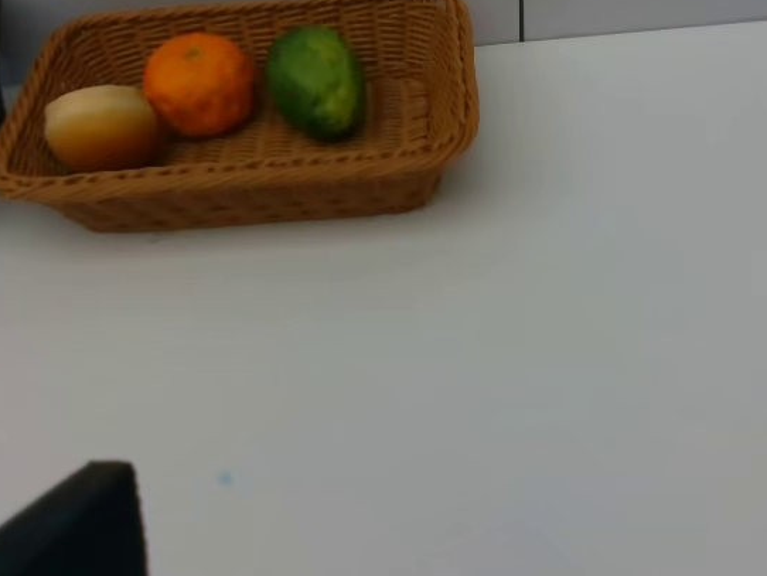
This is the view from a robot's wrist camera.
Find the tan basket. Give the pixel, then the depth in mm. 252,188, 491 millimetres
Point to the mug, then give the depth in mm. I don't see a mug.
